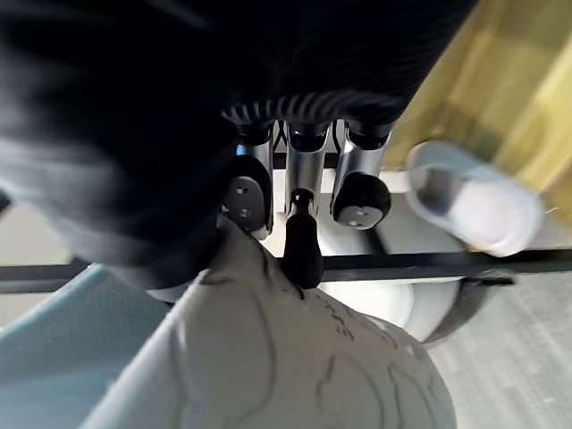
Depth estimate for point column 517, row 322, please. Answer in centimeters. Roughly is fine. 71 centimeters
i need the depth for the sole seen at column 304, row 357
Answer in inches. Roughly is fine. 3 inches
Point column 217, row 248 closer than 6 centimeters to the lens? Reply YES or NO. NO
